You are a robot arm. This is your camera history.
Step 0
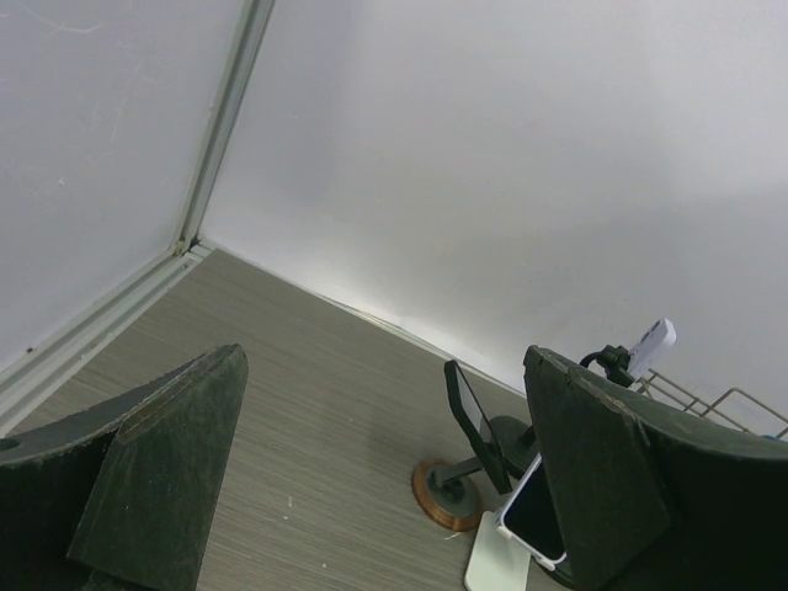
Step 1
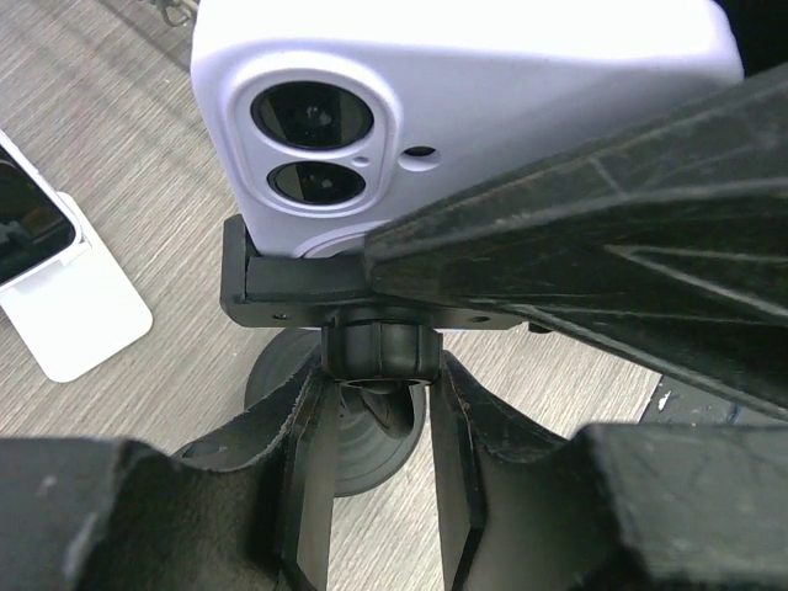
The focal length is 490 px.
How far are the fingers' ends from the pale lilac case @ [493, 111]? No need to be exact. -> Right now, the pale lilac case @ [493, 111] is 97 mm from the gripper tips.
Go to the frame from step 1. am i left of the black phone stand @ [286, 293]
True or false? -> false
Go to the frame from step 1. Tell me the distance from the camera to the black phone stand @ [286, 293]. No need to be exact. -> Seen from the camera, the black phone stand @ [286, 293] lies at a depth of 105 mm.
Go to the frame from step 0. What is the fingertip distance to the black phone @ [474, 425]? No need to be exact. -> The black phone @ [474, 425] sits 335 mm from the gripper's fingertips.
